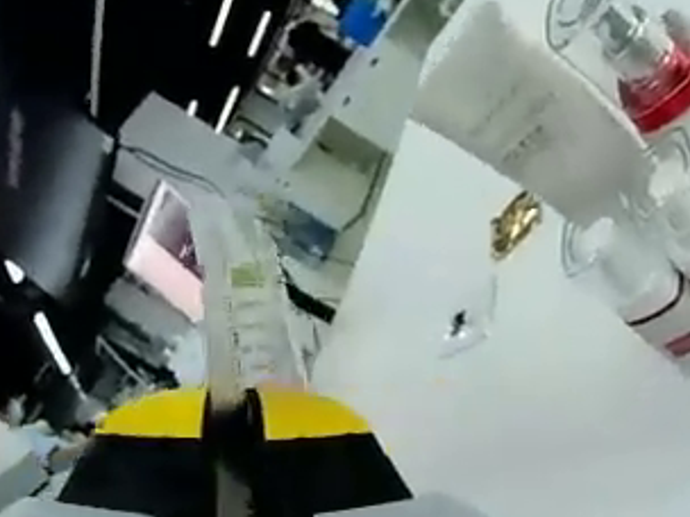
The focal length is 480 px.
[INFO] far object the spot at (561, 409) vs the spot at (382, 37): the spot at (382, 37)
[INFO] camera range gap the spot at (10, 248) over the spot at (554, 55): 79.4 cm
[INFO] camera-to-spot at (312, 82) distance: 425.7 cm
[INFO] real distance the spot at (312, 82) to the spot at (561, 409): 436.4 cm
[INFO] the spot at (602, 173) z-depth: 16.9 cm
